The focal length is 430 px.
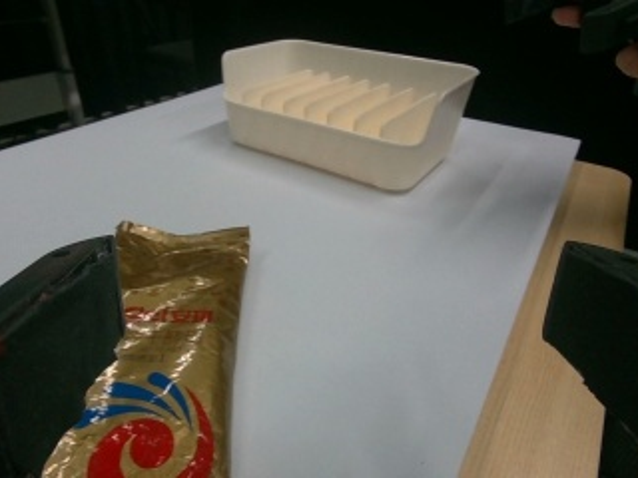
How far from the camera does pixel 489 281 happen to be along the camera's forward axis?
11.80 inches

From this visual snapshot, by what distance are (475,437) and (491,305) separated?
0.311 feet

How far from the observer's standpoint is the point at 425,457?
19.3cm

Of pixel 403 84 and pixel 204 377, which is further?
pixel 403 84

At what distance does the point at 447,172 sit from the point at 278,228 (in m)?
0.199

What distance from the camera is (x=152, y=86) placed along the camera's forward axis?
250.4 cm

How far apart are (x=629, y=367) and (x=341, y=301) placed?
20.5 centimetres

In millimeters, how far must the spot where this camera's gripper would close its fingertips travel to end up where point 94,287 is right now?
59

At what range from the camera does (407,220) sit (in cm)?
35.9

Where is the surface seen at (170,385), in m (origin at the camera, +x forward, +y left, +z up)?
(0.190, 0.067, -0.066)

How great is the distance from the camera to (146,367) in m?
0.196

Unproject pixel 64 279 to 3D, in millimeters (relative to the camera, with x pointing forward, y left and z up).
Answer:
(67, 41, -7)

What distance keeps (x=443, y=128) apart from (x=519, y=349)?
21.7 cm

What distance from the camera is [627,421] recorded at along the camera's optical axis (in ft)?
0.244

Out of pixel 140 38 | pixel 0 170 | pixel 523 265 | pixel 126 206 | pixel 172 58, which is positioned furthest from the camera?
pixel 140 38

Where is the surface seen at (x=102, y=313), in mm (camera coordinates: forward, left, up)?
(75, 39, -13)

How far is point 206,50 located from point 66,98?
0.601 meters

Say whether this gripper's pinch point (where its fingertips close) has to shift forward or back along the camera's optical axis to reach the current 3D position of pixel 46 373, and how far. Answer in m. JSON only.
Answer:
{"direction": "back", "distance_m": 0.053}

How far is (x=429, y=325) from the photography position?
0.261m

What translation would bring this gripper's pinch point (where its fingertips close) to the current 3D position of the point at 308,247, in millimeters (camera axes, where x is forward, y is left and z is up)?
(205, 11, 1)

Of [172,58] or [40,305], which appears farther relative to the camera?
[172,58]

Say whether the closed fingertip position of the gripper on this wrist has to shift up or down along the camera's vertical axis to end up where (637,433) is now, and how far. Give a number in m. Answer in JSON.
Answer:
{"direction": "down", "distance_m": 0.024}

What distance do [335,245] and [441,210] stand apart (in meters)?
0.111

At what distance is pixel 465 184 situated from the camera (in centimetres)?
42.1

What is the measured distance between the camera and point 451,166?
0.454m

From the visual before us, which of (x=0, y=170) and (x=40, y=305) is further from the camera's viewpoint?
(x=0, y=170)

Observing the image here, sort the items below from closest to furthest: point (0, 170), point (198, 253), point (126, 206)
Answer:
1. point (198, 253)
2. point (126, 206)
3. point (0, 170)
